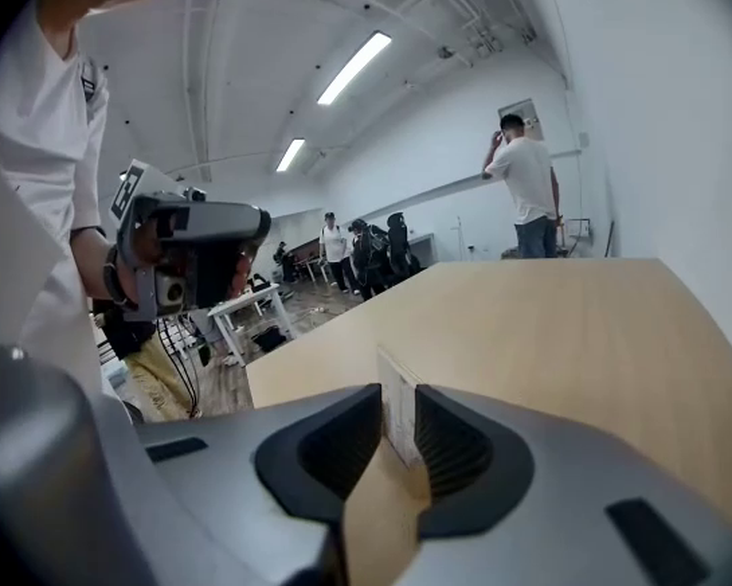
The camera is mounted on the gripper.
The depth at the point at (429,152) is 2.6 m.
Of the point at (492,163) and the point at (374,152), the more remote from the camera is the point at (374,152).
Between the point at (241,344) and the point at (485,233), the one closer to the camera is the point at (485,233).
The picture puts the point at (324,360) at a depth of 0.5 m.
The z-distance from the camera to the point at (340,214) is 5.2 m.
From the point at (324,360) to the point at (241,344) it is 3.4 m.
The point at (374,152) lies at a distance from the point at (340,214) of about 2.0 m.
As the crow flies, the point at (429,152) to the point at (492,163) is 2.0 m.
